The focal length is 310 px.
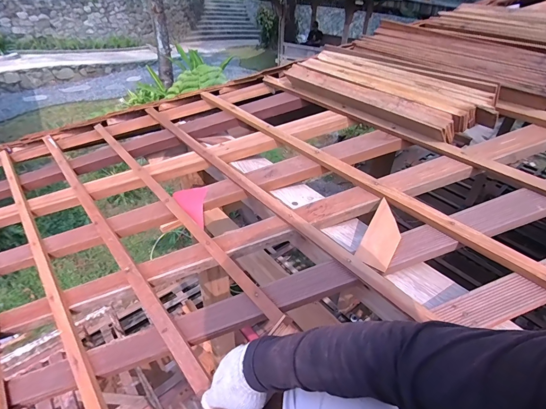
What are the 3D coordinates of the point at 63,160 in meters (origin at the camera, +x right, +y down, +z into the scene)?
(-0.864, -0.182, 1.361)

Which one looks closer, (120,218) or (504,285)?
(504,285)

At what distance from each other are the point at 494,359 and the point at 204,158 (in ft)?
3.209

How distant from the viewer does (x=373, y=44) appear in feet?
3.418

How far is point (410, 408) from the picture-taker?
0.337 metres

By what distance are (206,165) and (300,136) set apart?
355mm

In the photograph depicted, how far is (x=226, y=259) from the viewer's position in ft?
2.602

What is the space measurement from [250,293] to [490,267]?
1.697 feet

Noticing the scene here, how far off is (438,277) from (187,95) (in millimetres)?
1219

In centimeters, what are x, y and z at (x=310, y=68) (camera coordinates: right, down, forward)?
(13.7, -48.3, 108.0)

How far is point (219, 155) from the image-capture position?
3.584 feet

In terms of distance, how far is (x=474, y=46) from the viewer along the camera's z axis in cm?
87.4

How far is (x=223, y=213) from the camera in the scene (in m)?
1.612

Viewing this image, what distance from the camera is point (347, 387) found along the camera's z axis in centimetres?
38.2

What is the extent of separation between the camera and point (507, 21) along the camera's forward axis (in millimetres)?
917

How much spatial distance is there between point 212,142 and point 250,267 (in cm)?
58.1

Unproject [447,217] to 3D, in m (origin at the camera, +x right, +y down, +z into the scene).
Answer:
(0.389, 0.029, 0.651)

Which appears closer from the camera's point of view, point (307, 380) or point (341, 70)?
point (307, 380)

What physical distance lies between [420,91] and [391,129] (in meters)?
0.126

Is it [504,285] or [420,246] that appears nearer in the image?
[504,285]

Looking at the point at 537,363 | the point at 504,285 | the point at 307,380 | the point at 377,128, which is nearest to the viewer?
the point at 537,363

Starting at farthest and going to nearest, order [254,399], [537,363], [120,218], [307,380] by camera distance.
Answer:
[120,218], [254,399], [307,380], [537,363]

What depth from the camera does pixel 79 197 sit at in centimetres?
119.9
